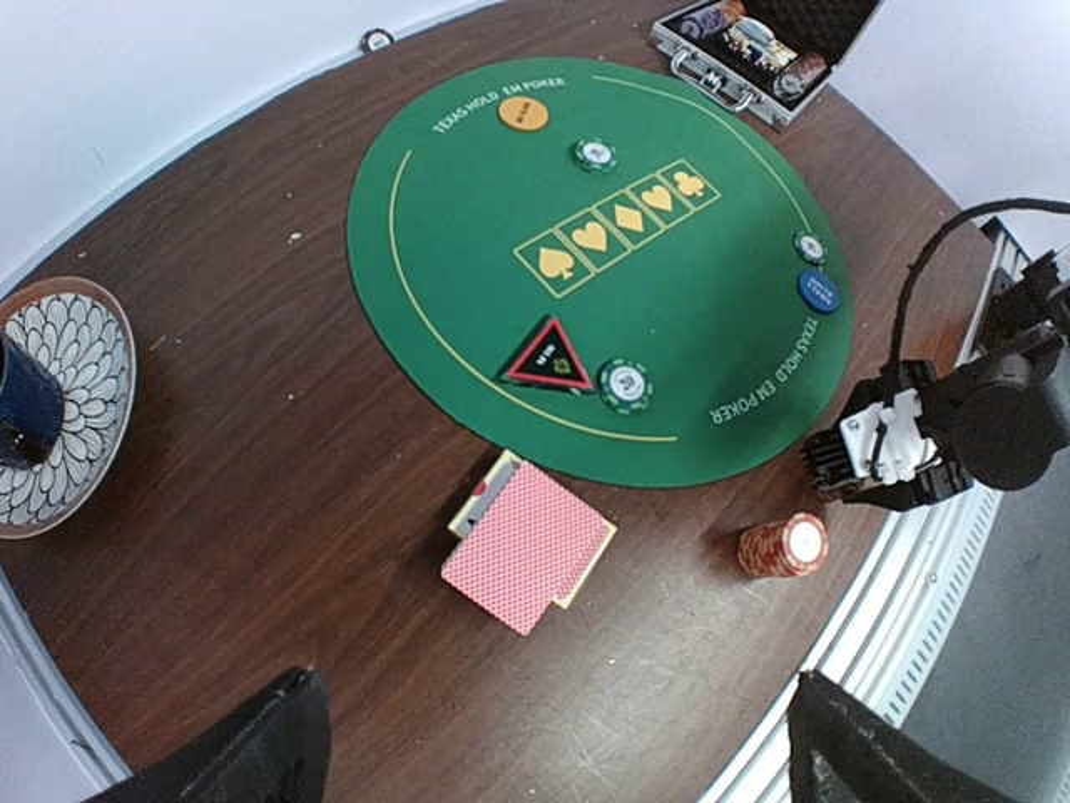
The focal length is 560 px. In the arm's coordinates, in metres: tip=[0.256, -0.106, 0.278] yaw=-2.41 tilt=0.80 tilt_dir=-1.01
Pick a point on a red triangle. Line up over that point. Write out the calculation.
Red triangle: pixel (552, 333)
Spot straight below the gripper: (483, 647)
Offset right in the image ≈ 0.042 m
Offset up in the image ≈ 0.222 m
Image right, in the arm's axes = (cos(yaw), sin(yaw)) = (cos(-2.41), sin(-2.41)) = (-0.744, -0.668)
Image up, in the arm's axes = (-sin(yaw), cos(yaw)) = (0.668, -0.744)
Move = offset right · image right + offset up · image up = 0.042 · (-0.744, -0.668) + 0.222 · (0.668, -0.744) = (0.117, -0.193) m
Target = tip + move = (0.256, -0.106) + (0.117, -0.193) = (0.373, -0.299) m
Length of the move = √(0.117² + (-0.193)²) = 0.226 m
Already lined up (within 0.02 m)? 0.226 ≥ 0.02, so no
